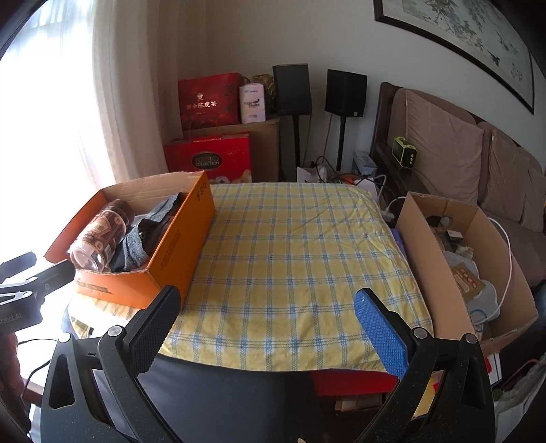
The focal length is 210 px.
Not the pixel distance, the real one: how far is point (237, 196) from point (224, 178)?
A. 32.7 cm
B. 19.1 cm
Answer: A
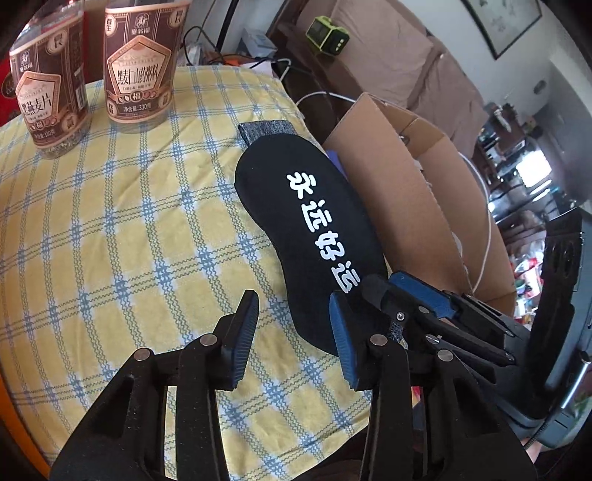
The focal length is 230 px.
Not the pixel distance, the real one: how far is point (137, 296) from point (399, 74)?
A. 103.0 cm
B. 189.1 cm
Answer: A
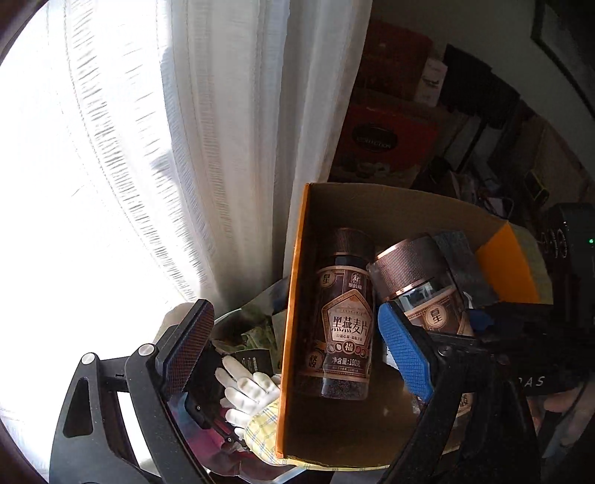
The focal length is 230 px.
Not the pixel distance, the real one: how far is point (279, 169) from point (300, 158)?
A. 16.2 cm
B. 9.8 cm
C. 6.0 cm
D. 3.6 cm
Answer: D
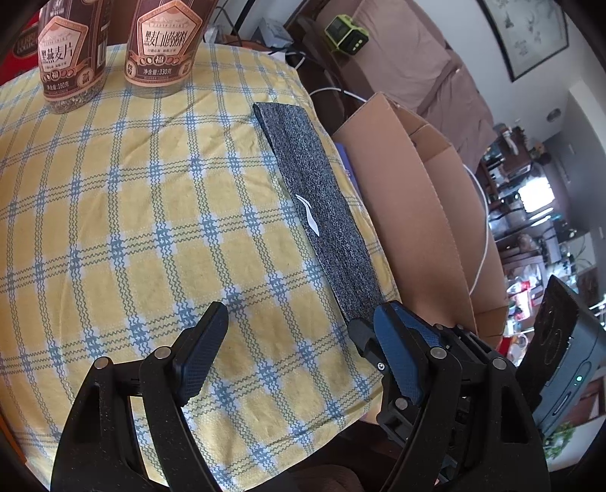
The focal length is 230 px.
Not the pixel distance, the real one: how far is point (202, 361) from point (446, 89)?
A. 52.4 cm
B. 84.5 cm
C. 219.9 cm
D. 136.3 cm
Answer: D
